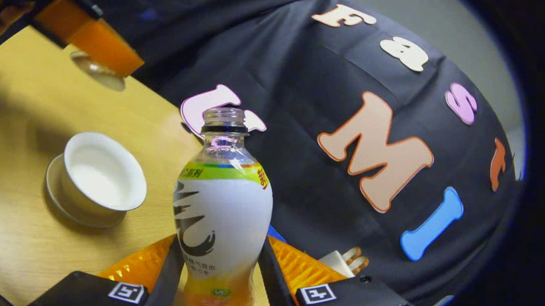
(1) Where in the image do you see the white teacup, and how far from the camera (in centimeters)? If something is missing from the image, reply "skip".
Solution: (98, 178), 15 cm
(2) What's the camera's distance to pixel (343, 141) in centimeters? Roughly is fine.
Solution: 70 cm
